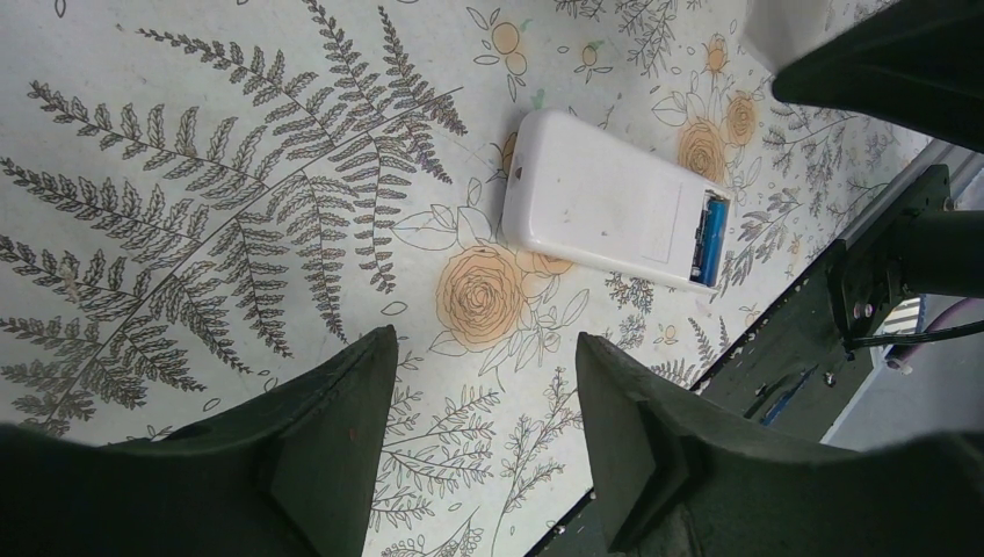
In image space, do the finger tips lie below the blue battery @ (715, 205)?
Yes.
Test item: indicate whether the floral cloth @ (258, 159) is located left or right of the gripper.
I'd say left.
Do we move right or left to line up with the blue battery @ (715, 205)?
Should be right.
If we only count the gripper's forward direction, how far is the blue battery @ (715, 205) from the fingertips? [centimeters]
10.8 cm more.
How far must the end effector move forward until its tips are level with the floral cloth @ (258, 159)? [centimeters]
About 4.1 cm, forward only.
